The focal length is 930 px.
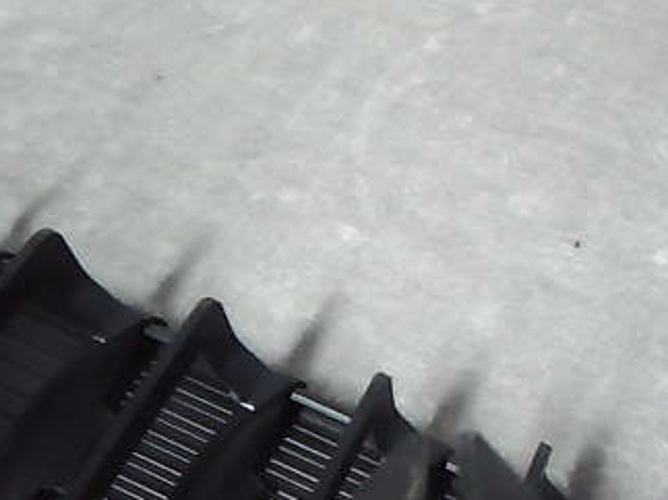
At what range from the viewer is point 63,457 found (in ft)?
1.170

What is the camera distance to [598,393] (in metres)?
0.375

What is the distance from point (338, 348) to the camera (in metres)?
0.395

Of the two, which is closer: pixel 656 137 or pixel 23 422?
pixel 23 422

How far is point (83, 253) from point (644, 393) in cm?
24.9

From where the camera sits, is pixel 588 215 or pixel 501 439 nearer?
pixel 501 439

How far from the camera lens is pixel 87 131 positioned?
18.22 inches

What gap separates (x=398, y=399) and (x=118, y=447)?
11.9cm

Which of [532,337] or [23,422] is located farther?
[532,337]

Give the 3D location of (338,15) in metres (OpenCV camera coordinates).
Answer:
(0.002, -0.124, 0.494)

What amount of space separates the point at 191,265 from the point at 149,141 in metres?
0.074

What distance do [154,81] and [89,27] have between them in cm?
5.2

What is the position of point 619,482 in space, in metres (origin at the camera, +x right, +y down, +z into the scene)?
(0.111, 0.091, 0.356)

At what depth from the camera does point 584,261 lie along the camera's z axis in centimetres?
40.8

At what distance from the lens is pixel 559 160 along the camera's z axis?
43.7 centimetres

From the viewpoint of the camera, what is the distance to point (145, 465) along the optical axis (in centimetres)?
34.9

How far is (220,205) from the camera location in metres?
0.436
